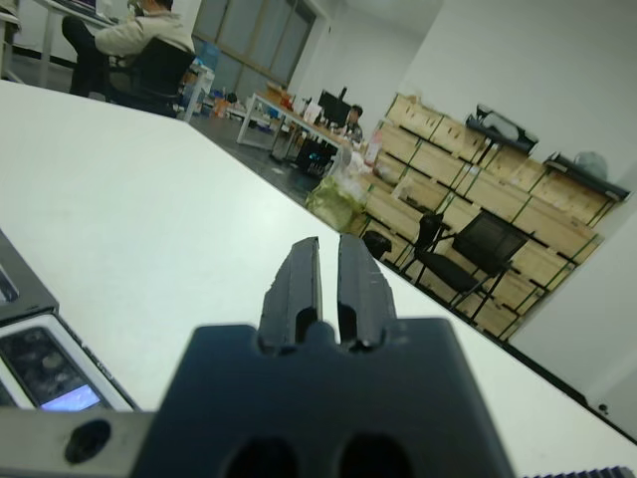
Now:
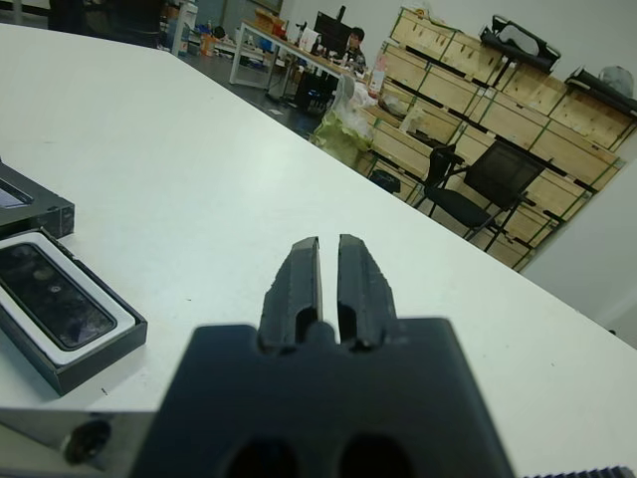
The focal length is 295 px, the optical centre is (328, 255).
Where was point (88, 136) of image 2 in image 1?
[104, 207]
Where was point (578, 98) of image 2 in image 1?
[556, 178]
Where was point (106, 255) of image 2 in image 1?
[110, 335]
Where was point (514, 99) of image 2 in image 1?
[496, 176]
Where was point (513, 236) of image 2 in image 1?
[500, 302]
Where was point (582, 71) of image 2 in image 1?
[559, 155]
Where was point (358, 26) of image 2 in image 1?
[358, 104]
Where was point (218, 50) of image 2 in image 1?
[229, 113]
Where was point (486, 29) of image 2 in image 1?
[470, 116]
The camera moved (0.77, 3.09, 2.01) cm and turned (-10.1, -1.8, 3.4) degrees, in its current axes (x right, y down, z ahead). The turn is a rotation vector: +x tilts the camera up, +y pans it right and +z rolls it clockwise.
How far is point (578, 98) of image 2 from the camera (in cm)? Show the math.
Match in image 1: (556, 178)
Lens distortion: small
With the camera's turn undone = (556, 178) rotated by (10.1, 1.8, -3.4) degrees = (581, 101)
Disparity in x = 581 − 578 = 3 px, too small to triangulate
Depth by eye ≈ 211.9 cm
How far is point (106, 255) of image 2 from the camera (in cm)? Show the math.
Match in image 1: (110, 335)
Lens distortion: small
With the camera's turn undone = (110, 335) rotated by (10.1, 1.8, -3.4) degrees = (134, 292)
Disparity in y = 292 − 255 = 37 px
Pixels from centre = 292 − 255 = 37 px
Depth = (focal length × move down − pixels from centre × move ahead) / disparity = (295 × 3.09 − 37 × 2.01) / 37 = (911.55 − 74.37) / 37 = 837.18 / 37 = 22.6 cm
